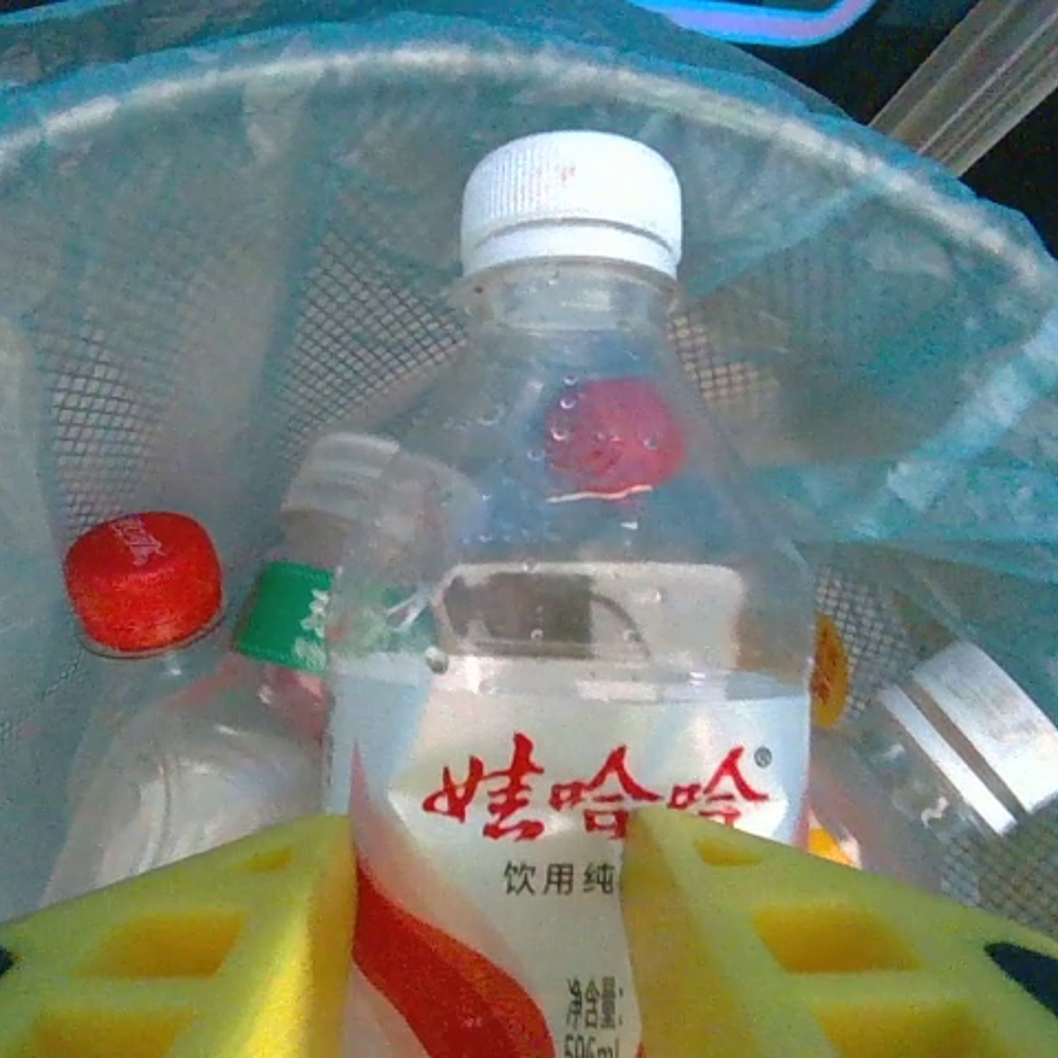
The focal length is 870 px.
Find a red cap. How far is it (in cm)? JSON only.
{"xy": [144, 580], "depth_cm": 17.2}
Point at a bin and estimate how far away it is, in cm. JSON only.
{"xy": [100, 133], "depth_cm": 10.7}
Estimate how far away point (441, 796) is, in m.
0.088
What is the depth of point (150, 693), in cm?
16.8
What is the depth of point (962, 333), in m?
0.151
